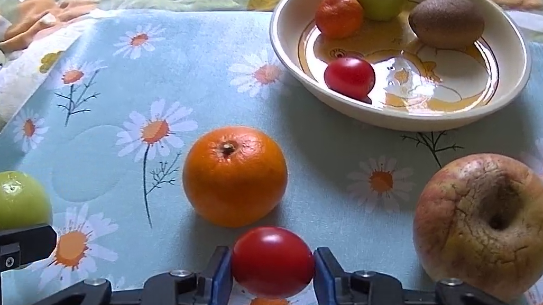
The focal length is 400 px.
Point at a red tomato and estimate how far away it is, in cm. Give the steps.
Position in the image: (272, 261)
Opposite edges: (272, 226), (272, 297)
Size in pixels = 297 - 226 = 71 px
Physical size: about 2.5 cm
Distance from the camera = focal length * physical size / size in pixels = 400 * 2.5 / 71 = 14.1 cm
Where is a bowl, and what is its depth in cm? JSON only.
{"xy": [428, 89], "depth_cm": 26.2}
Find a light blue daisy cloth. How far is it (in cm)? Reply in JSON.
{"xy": [107, 132], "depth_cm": 28.3}
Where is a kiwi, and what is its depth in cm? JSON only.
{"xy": [445, 22], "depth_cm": 26.5}
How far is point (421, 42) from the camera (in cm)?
29.5
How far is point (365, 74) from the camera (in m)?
0.246
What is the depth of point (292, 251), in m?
0.132
